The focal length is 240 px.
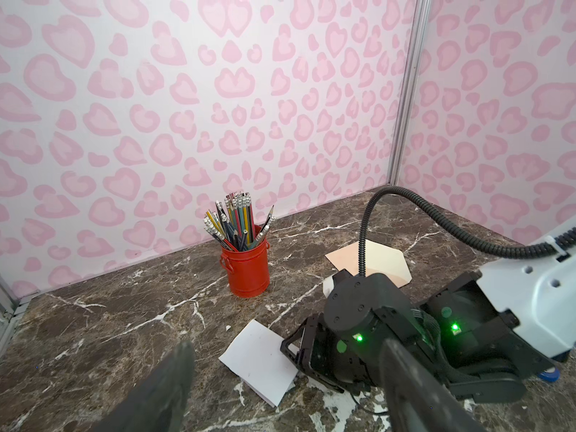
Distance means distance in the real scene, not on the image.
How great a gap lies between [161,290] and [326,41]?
731 mm

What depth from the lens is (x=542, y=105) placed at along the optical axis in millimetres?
585

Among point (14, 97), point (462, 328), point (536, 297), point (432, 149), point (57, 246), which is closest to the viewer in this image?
point (536, 297)

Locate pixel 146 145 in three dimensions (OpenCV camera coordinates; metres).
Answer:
(-0.330, -0.154, 0.561)

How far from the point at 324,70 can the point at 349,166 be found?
30.9 cm

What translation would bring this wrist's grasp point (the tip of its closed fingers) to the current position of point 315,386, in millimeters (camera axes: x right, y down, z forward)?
(43, 190, 272)

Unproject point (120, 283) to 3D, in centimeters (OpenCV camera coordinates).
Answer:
(-39.1, 14.7, 56.1)

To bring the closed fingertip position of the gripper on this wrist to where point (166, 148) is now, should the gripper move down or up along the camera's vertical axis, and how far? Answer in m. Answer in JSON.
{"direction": "up", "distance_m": 0.202}

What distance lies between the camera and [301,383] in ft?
1.218

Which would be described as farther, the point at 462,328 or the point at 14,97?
the point at 14,97

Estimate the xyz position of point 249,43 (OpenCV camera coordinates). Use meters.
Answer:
(-0.092, -0.388, 0.581)

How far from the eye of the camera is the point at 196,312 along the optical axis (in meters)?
0.487

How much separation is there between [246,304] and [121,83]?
0.500 meters

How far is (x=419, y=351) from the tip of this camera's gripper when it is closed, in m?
0.181

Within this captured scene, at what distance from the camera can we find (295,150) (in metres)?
0.750

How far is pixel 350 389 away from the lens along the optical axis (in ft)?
1.012

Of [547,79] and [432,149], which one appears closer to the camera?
[547,79]

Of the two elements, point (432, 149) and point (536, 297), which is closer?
point (536, 297)

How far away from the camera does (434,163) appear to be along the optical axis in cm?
84.6

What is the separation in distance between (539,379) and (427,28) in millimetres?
873

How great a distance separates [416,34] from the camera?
0.766 meters

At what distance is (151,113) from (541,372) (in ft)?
2.291

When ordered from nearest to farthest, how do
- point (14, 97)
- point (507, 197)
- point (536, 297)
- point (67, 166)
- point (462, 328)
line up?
point (536, 297)
point (462, 328)
point (14, 97)
point (67, 166)
point (507, 197)

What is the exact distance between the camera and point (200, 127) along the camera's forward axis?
1.969ft

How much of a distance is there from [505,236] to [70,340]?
1.029m

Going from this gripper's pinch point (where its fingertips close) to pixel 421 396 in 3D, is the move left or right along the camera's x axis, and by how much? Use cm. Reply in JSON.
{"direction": "right", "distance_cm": 3.9}

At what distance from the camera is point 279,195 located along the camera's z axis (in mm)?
785
